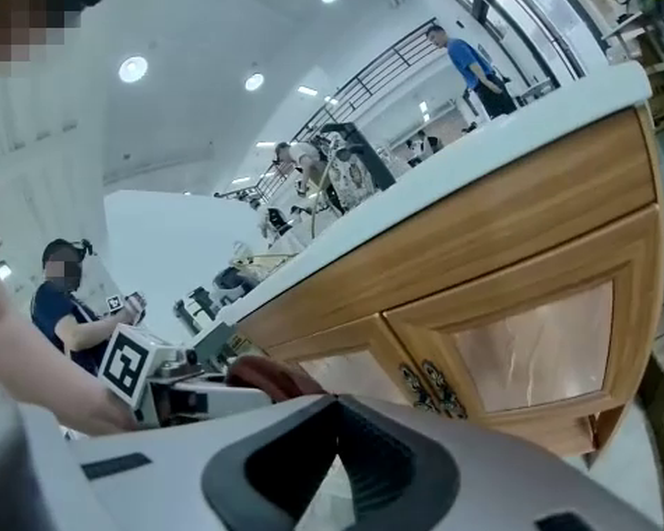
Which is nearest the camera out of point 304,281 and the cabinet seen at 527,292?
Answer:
cabinet seen at 527,292
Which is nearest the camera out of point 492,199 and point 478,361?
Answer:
point 492,199
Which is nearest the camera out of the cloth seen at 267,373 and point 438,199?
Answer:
point 438,199
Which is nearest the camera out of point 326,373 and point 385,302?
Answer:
point 385,302
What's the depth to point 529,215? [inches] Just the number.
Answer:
4.5
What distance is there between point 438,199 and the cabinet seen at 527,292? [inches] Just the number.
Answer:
4.3
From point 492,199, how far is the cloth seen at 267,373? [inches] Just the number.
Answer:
9.1
